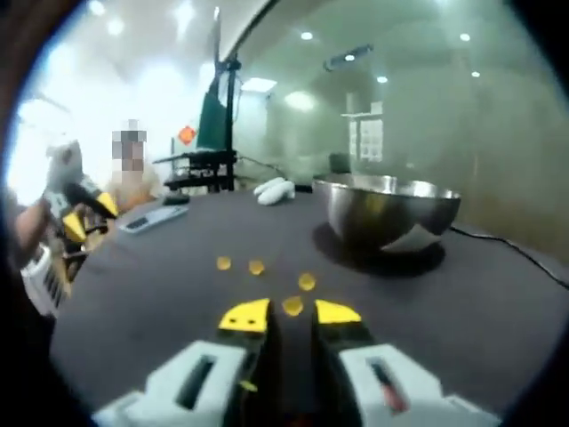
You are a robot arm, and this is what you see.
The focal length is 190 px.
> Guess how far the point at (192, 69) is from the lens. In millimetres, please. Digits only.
2681
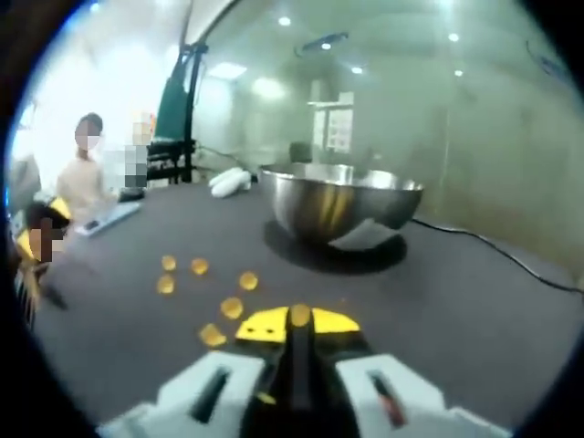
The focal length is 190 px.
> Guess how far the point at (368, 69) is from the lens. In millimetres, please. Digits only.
390
